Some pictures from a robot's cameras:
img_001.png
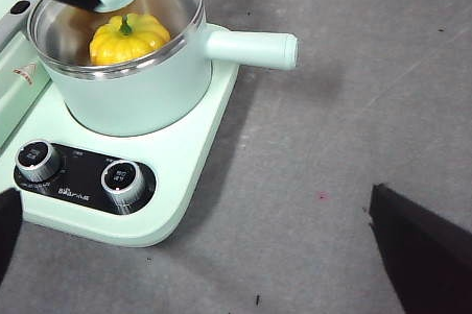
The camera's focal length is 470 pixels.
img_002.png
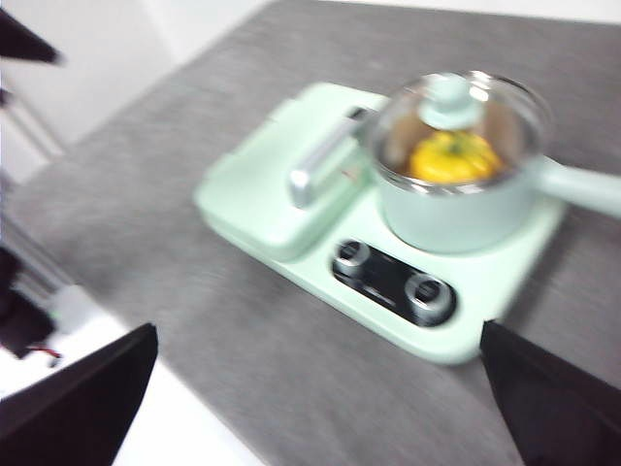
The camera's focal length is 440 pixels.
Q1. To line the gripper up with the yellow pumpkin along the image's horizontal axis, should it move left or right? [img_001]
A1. left

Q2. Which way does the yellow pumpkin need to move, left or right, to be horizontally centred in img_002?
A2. left

